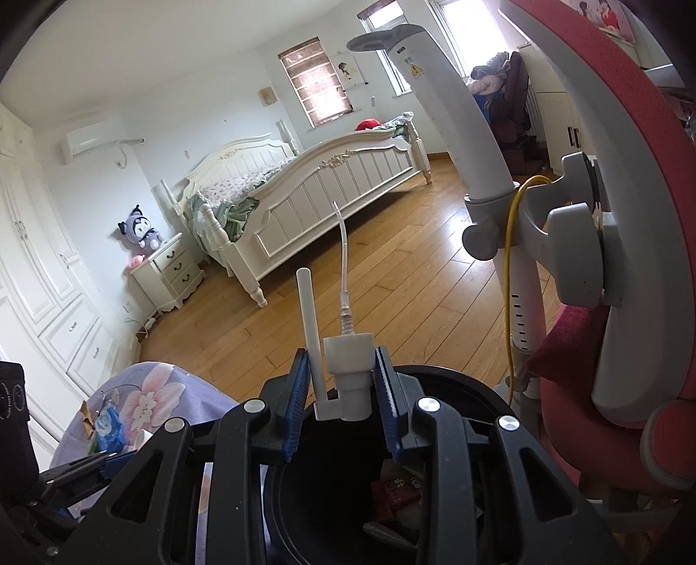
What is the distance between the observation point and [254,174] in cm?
312.1

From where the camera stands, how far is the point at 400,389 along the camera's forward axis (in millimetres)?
88

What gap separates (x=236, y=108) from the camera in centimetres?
287.3

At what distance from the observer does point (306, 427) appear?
0.980ft

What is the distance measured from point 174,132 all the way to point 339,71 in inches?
95.51

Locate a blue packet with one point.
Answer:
[109,430]

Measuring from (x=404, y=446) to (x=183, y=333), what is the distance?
7.070 ft

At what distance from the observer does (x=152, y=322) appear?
2.224 m

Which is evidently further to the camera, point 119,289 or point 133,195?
point 133,195

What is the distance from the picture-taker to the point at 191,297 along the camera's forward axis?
239.7 cm

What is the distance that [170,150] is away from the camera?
2554mm

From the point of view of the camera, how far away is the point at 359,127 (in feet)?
6.404

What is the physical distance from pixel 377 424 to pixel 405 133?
7.785 ft

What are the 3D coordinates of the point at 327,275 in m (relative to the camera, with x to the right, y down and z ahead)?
(-0.080, -0.090, 1.585)

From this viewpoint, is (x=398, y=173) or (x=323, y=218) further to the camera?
(x=398, y=173)

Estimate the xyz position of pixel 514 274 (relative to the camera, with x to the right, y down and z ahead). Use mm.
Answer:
(248, -22, 324)

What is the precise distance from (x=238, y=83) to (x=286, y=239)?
3.073 meters

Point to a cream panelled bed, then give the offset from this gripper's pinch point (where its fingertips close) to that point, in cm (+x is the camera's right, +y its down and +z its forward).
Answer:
(331,183), offset (-6.9, -76.8, 159.5)

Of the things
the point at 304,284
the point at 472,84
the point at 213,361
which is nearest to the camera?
the point at 304,284
